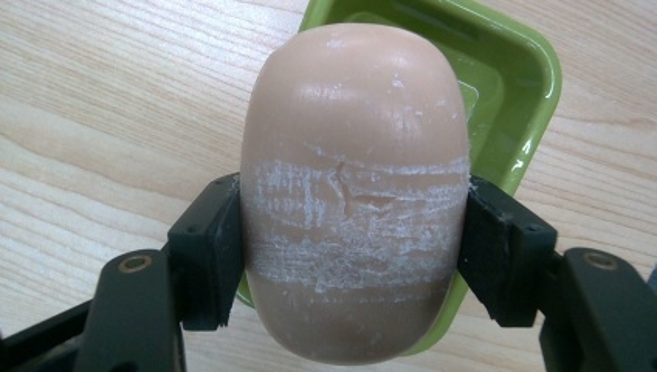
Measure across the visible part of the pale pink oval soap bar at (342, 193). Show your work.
Physical span ≈ 5.4 cm
Endpoints: (240, 193), (467, 193)
Span in the image = 467 - 240 = 227 px
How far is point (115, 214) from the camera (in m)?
0.15
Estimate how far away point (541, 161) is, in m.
0.16
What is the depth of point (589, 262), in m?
0.07
